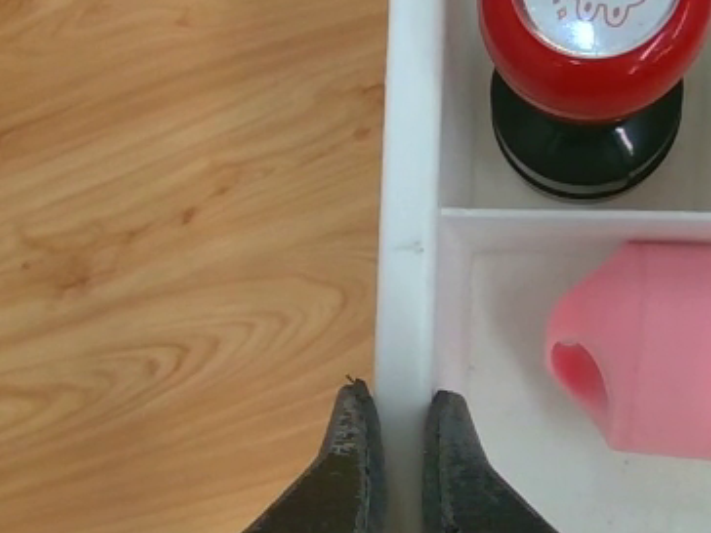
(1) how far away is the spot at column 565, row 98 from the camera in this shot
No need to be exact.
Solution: I'd estimate 5 in.
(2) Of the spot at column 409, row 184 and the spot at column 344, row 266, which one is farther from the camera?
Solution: the spot at column 344, row 266
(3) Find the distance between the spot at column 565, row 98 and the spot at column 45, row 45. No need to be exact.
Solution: Somewhere around 15 in.
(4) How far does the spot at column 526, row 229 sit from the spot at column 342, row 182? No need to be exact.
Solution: Roughly 10 in in a straight line.
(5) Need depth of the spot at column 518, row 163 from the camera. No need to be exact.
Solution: About 7 in.
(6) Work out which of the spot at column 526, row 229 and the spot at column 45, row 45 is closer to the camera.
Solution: Looks like the spot at column 526, row 229.
